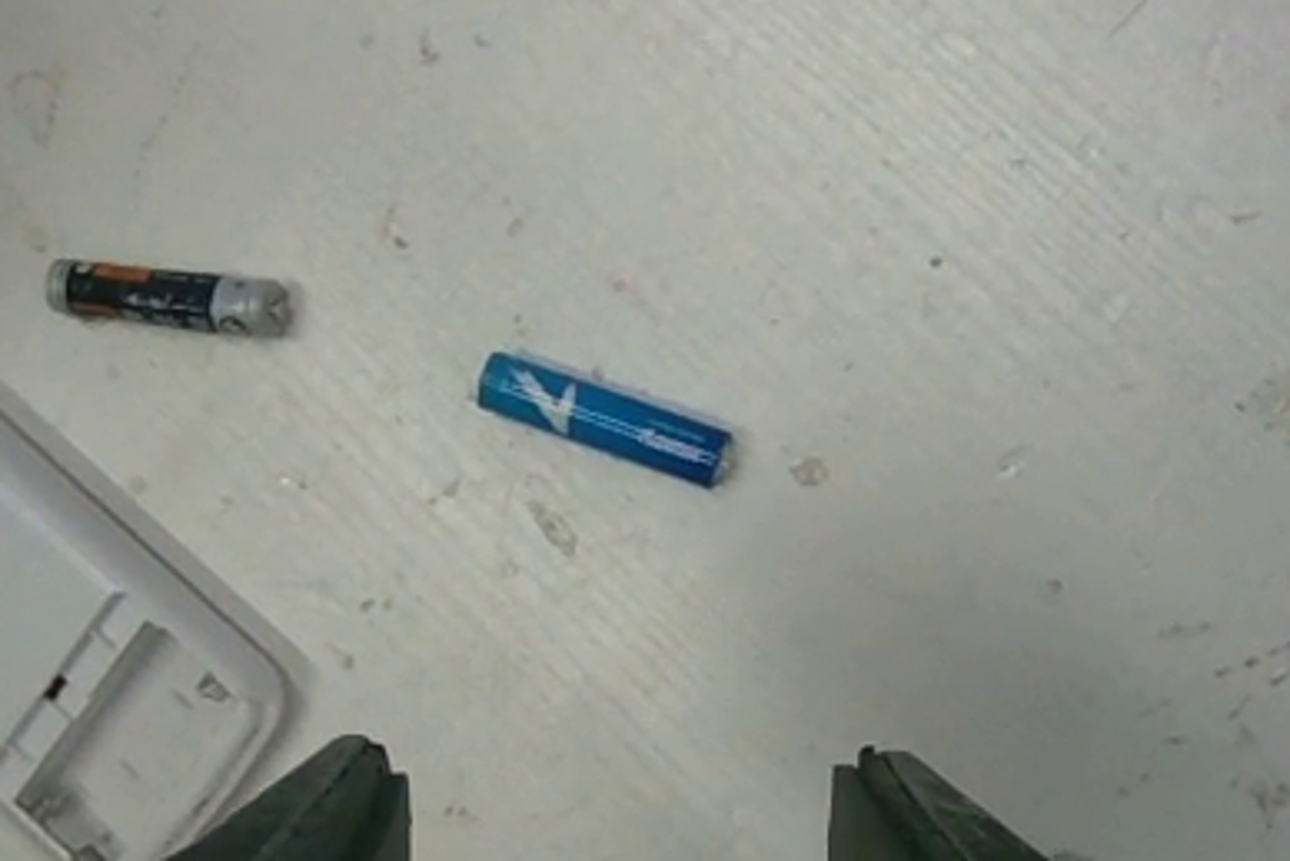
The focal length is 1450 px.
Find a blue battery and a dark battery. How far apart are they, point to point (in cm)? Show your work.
Blue battery: pixel (533, 393), depth ≈ 23.8 cm
Dark battery: pixel (211, 304), depth ≈ 24.7 cm
Difference across the image ≈ 5.9 cm
Depth difference = 24.7 - 23.8 = 0.9 cm
Distance = √(difference across the image² + depth difference²) = √(5.9² + 0.9²) = 6.0 cm
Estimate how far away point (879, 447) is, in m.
0.237
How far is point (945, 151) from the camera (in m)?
0.229
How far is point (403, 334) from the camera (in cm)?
25.0
